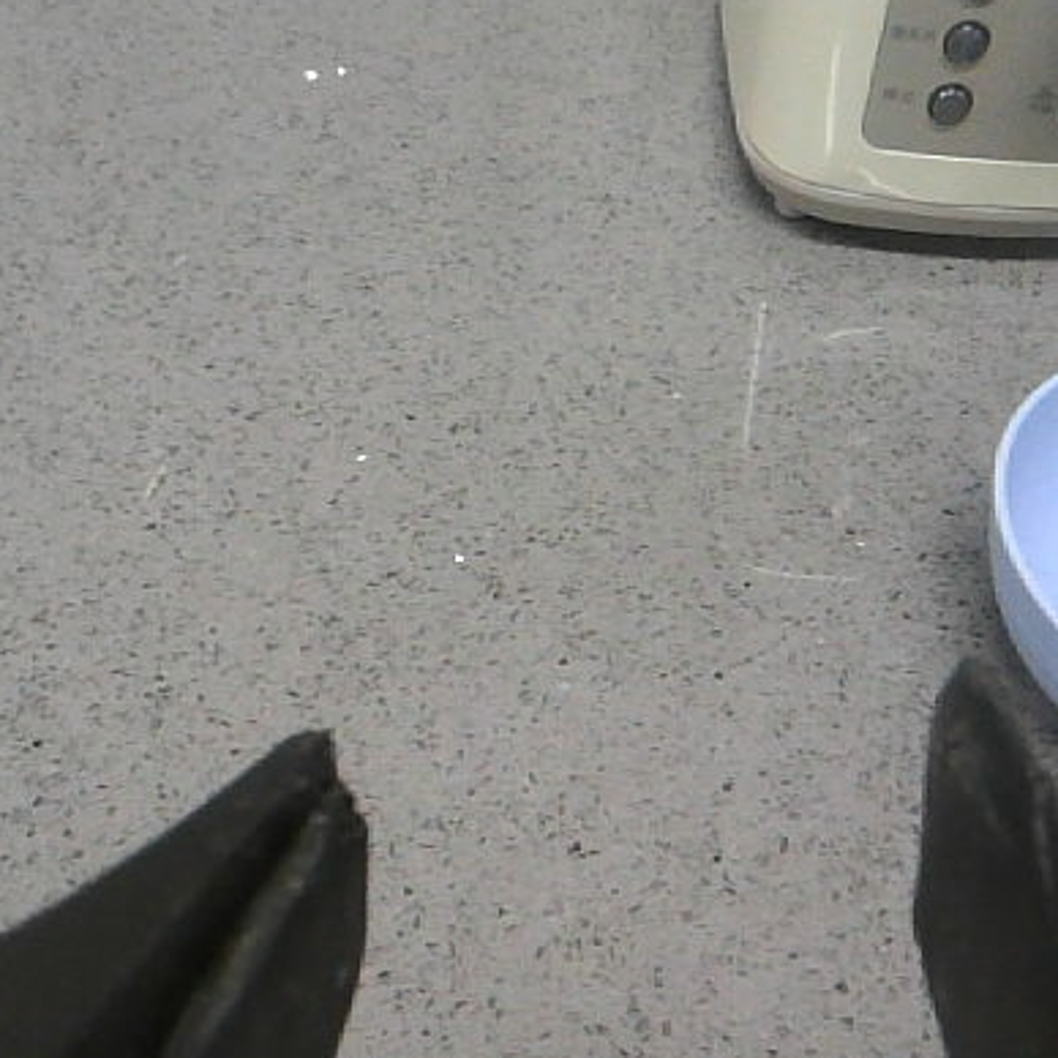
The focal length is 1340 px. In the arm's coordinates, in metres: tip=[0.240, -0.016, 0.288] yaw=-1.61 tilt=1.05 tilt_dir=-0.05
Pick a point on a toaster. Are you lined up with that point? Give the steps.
Toaster: pixel (923, 85)
Going straight down, the gripper lands: below the picture
Offset right in the picture ≈ 0.084 m
Offset up in the picture ≈ 0.330 m
Picture right, in the arm's axes = (cos(yaw), sin(yaw)) = (cos(-1.61), sin(-1.61)) = (-0.039, -0.999)
Picture up, in the arm's axes = (-sin(yaw), cos(yaw)) = (0.999, -0.039)
Move = offset right × picture right + offset up × picture up = 0.084 × (-0.039, -0.999) + 0.330 × (0.999, -0.039) = (0.326, -0.097) m
New position = tip + move = (0.240, -0.016) + (0.326, -0.097) = (0.566, -0.113) m
Distance to move = √(0.326² + (-0.097)²) = 0.340 m
Lined up (within 0.02 m)? 0.340 ≥ 0.02, so no
